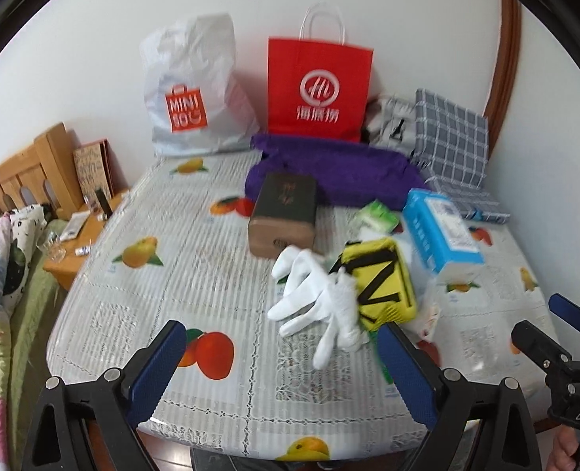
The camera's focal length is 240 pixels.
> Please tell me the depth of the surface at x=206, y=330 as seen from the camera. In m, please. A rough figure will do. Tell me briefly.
That's 0.24 meters.
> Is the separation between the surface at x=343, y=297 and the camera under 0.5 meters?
yes
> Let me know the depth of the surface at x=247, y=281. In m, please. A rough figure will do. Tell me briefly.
Looks like 0.29 meters.
